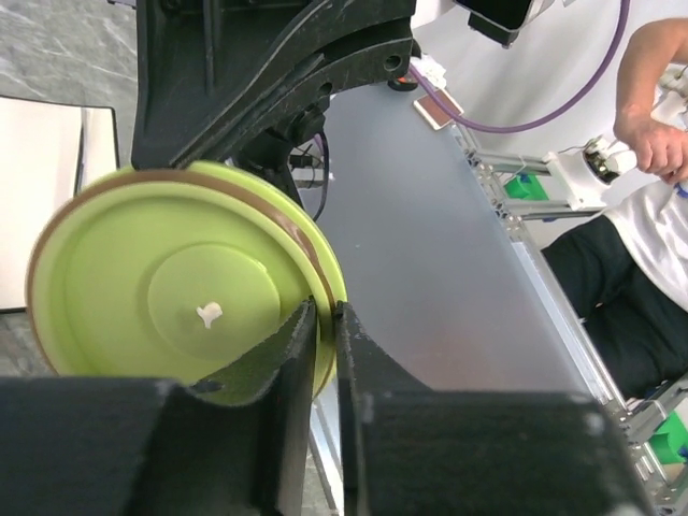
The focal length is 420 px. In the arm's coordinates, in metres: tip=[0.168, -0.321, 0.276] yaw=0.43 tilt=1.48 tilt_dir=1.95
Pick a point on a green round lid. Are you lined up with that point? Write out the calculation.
Green round lid: at (166, 271)
Going straight down, the gripper lands at: (325, 310)
Error right in the picture ≈ -0.054 m
Error up in the picture ≈ 0.008 m
Picture right, in the arm's axes = (cos(yaw), sin(yaw)) = (cos(0.43), sin(0.43)) = (0.909, 0.417)
Picture up, in the arm's axes = (-sin(yaw), cos(yaw)) = (-0.417, 0.909)
Move = error right × picture right + error up × picture up = -0.054 × (0.909, 0.417) + 0.008 × (-0.417, 0.909) = (-0.052, -0.015) m
New position = tip + move = (0.168, -0.321) + (-0.052, -0.015) = (0.116, -0.336) m
Length of the move = √((-0.052)² + (-0.015)²) = 0.054 m
Lined up (within 0.02 m)? 0.054 ≥ 0.02, so no
